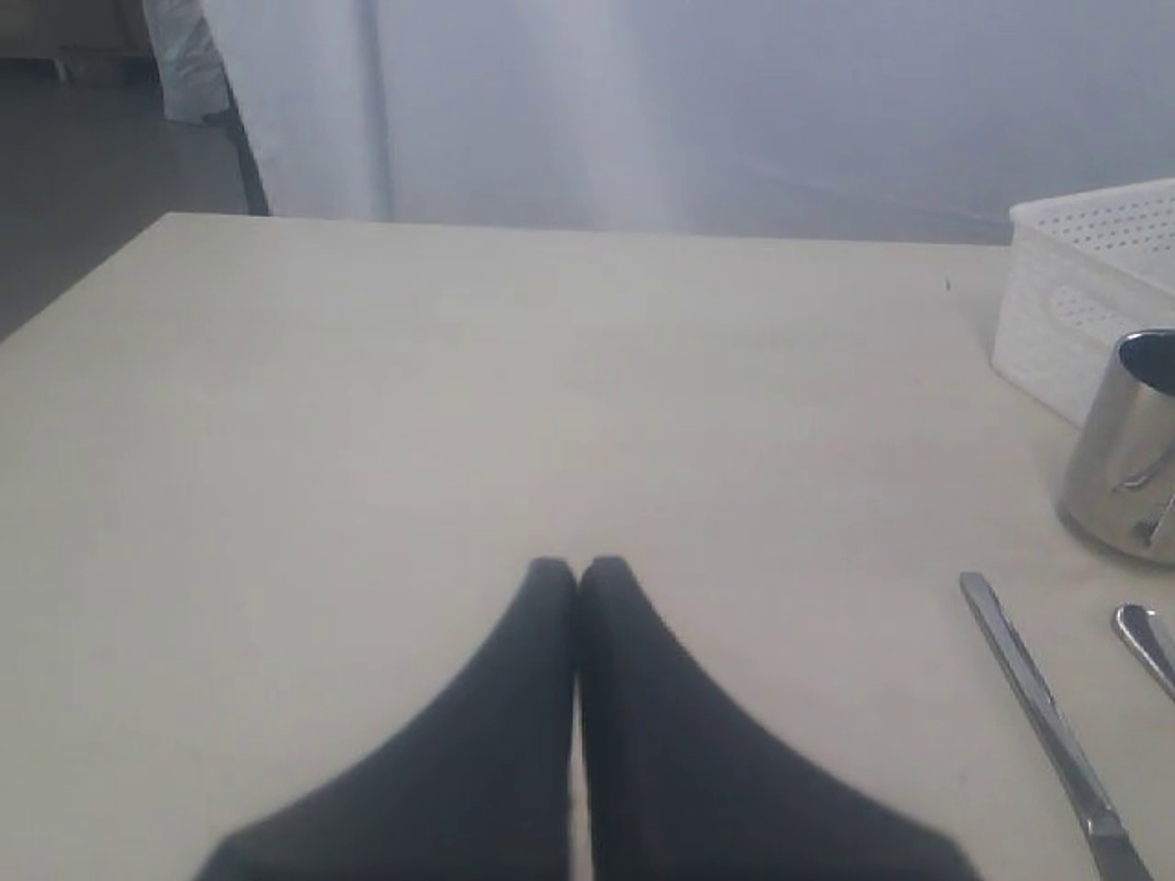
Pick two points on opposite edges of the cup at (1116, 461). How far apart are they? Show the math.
True size ≈ 8.7 cm
Edges: (1116, 342), (1116, 551)
Size in pixels = 551 − 342 = 209 px
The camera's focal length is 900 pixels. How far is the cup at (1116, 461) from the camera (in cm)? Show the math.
Distance = focal length × true size ÷ size in pixels = 900 × 8.7 ÷ 209 = 37.5 cm
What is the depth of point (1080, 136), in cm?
88.5
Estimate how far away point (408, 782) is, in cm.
6.4
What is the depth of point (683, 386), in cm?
50.0
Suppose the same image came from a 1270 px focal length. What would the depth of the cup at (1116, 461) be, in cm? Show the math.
Distance = focal length × true size ÷ size in pixels = 1270 × 8.7 ÷ 209 = 52.9 cm
